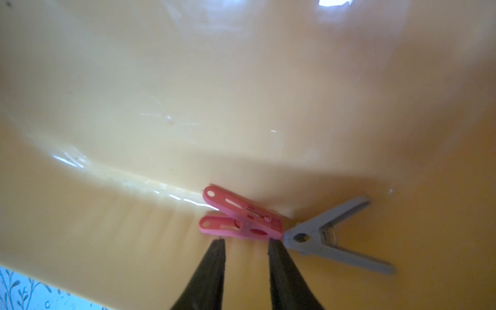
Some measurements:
Moving left or right — which one takes the gripper away from the grey clothespin at (307, 238)? Left.
How do I get the grey clothespin at (307, 238) to the location of the red clothespin at (245, 221)? Answer in camera directions: left/right, up/down, forward/back. Left 41 millimetres, up 9 millimetres, forward 4 millimetres.
